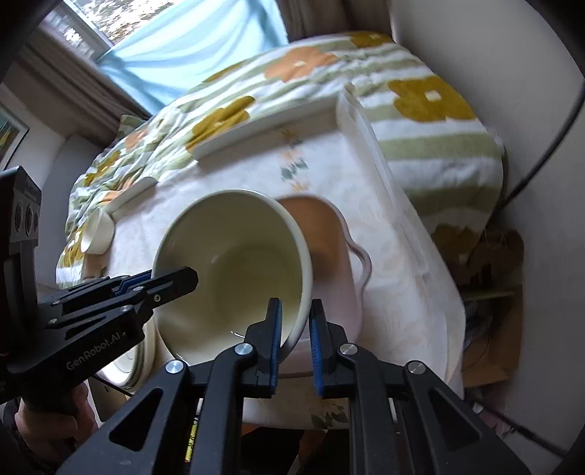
the brown dish located at 318,234 camera range	18.6 centimeters.
distance camera to the surface at 351,155	24.7 centimeters.
distance from camera to the surface at 416,265	17.0 centimeters.
the surface at 138,314/the surface at 390,107 farther from lens	The surface at 390,107.
the surface at 215,195 range from camera	12.4 centimeters.
nearer to lens (the surface at 254,394 / the surface at 475,193)	The surface at 254,394.
real distance the surface at 254,394 to the brown dish located at 318,234	14.1 centimeters.
the surface at 475,193 ↔ the surface at 390,107 distance	31.0 centimeters.
